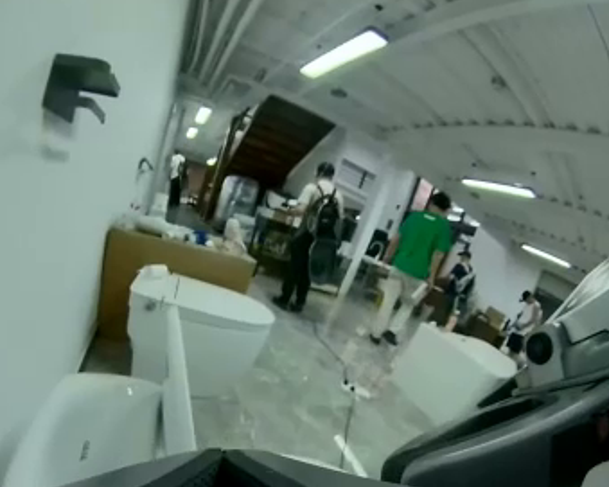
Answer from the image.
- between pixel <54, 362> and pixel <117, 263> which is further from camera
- Pixel <117, 263>.
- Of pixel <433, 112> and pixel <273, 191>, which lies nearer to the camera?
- Pixel <433, 112>.
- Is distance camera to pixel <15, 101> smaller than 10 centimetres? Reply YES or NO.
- NO.
